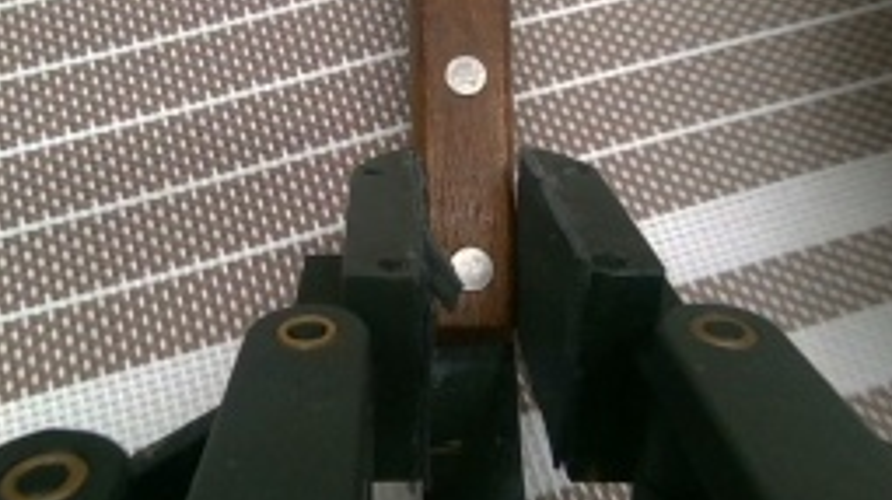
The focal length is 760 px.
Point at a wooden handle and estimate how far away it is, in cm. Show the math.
Pixel: (459, 50)
Endpoints: (419, 61), (510, 58)
Apparent size = √((510 - 419)² + (61 - 58)²) = 91 px
Actual size ≈ 1.2 cm
Depth = focal length × actual size / apparent size = 760 × 1.2 / 91 = 10.0 cm
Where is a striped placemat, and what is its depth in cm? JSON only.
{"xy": [141, 50], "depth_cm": 12.5}
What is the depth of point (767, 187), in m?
0.12
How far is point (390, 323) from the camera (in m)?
0.08
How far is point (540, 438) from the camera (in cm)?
9.5
